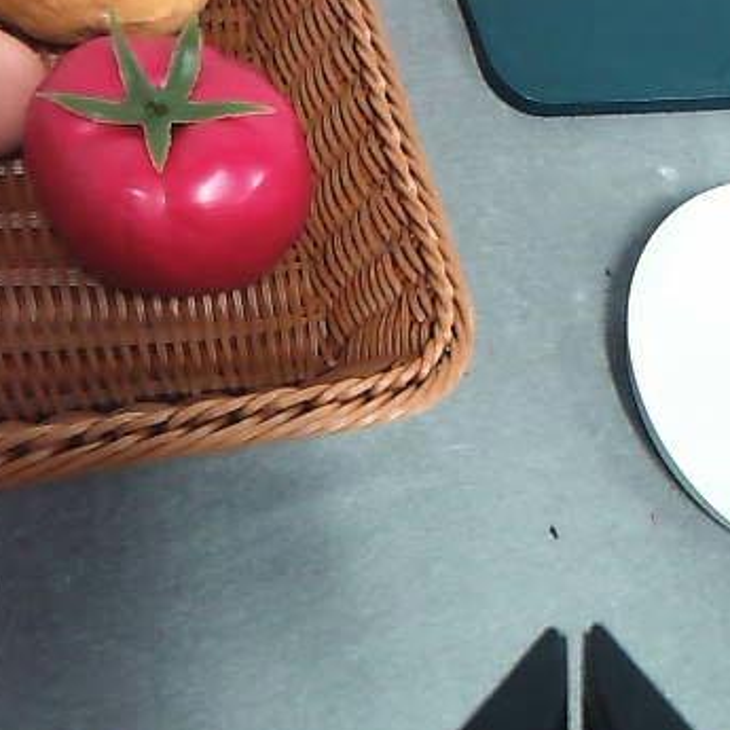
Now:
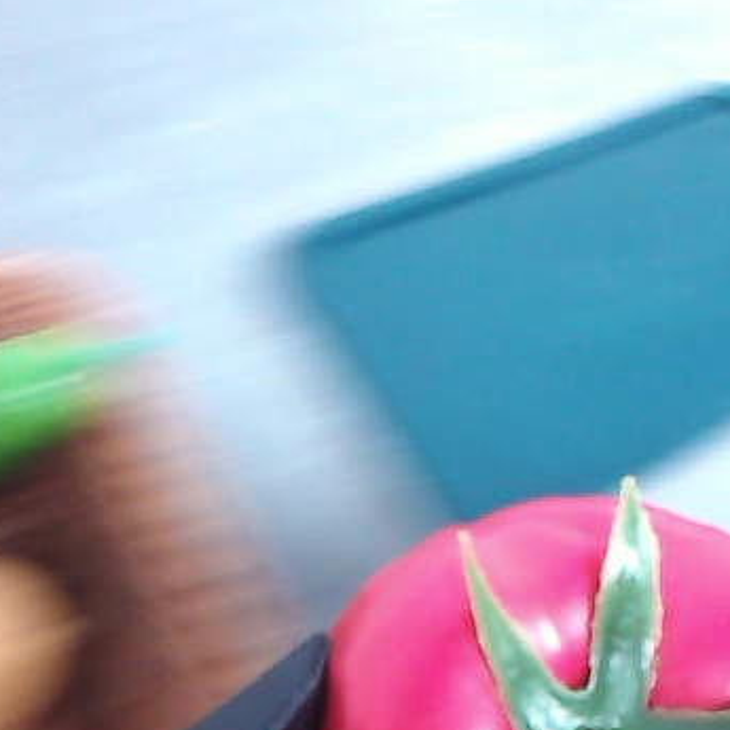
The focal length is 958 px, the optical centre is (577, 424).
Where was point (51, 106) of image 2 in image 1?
out of view
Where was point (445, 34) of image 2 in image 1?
out of view
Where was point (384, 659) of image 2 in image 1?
moved
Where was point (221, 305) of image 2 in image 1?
out of view
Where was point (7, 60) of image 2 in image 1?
out of view
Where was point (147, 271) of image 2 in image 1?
out of view
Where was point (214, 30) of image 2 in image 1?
out of view
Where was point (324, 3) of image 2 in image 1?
out of view
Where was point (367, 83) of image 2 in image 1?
out of view
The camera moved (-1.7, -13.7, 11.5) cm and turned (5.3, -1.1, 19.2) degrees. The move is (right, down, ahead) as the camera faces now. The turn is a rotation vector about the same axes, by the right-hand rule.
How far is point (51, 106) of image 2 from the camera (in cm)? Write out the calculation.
Same point in image 1: out of view, so can't triangulate
Estimated depth ≈ 41.1 cm
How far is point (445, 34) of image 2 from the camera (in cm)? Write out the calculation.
Same point in image 1: out of view, so can't triangulate
Estimated depth ≈ 49.0 cm
